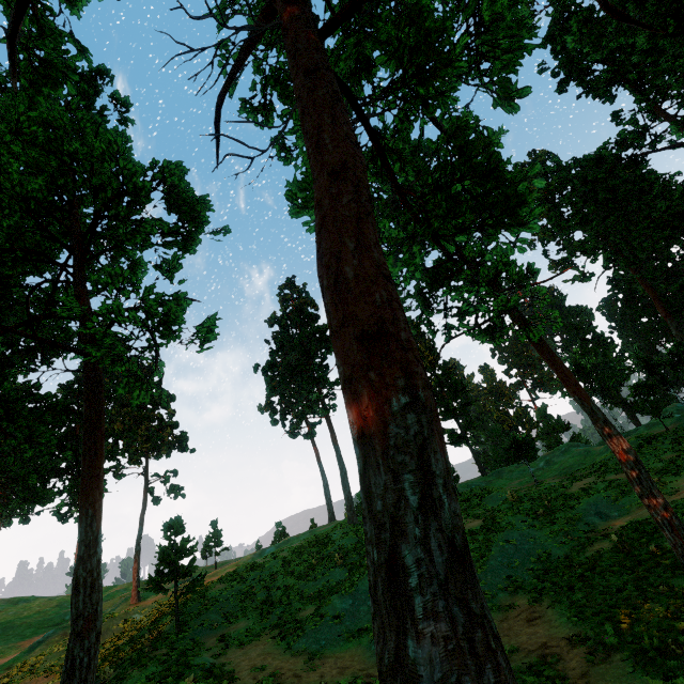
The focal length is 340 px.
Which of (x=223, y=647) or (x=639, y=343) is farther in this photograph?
(x=639, y=343)

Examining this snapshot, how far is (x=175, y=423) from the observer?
39.6 meters

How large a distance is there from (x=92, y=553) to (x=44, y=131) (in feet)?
33.5

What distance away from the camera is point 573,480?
27141mm

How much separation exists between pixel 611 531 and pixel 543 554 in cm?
333

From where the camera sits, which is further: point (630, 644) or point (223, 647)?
point (223, 647)

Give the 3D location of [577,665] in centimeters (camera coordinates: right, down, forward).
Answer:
(656, 900, 952)

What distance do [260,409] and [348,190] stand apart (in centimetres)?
4868

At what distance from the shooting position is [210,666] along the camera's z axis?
48.7ft

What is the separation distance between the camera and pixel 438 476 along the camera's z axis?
1.46m

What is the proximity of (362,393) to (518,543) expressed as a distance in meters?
21.4

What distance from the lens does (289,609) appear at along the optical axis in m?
19.9

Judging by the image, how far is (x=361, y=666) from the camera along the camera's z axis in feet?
42.2

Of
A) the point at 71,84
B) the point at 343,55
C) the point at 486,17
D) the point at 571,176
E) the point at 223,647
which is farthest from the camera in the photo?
the point at 571,176

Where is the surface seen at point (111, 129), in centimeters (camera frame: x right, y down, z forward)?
(-897, -826, 1332)

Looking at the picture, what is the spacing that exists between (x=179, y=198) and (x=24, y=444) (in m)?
14.9

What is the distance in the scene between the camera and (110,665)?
61.6 ft

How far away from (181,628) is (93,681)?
55.8ft

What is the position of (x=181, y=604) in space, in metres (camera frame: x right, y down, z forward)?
(-11.60, 18.93, 24.67)

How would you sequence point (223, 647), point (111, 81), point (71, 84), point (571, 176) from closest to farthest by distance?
point (71, 84), point (111, 81), point (223, 647), point (571, 176)

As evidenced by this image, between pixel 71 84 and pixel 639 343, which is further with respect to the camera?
pixel 639 343

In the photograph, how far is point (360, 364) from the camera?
5.59 feet

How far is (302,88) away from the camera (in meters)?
3.11
